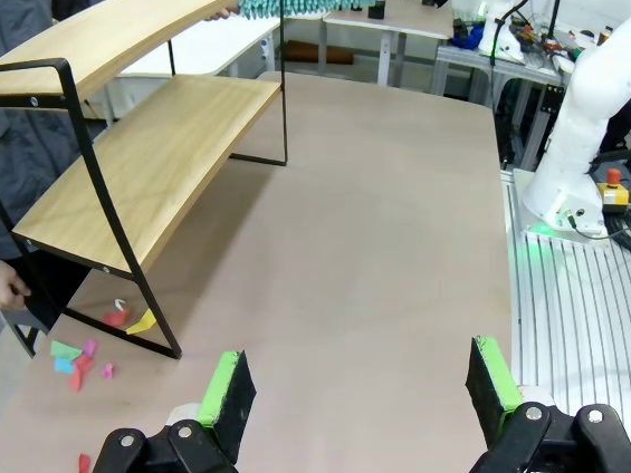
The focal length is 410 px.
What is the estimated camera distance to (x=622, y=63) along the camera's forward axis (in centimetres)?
51.6

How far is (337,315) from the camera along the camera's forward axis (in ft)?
1.650

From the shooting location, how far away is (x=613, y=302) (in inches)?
26.27

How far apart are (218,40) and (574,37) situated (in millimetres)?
2091

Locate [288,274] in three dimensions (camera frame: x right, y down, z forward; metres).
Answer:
(-0.036, 0.052, 0.546)

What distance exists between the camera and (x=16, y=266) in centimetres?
63.2

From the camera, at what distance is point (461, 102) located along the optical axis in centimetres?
92.4

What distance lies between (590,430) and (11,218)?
2.469 feet

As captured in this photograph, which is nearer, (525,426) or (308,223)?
(525,426)

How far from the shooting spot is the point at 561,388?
551 millimetres

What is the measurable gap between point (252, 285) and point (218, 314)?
62mm

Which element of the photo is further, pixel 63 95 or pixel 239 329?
pixel 239 329

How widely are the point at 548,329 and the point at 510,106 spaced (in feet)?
6.981

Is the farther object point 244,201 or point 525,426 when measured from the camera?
point 244,201

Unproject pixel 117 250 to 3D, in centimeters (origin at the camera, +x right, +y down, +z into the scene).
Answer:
(-19.0, 1.4, 35.9)

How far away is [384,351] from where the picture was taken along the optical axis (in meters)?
0.466

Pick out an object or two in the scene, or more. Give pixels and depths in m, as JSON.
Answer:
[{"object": "shelf", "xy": [139, 148], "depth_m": 0.480}]

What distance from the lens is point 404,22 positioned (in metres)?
1.743
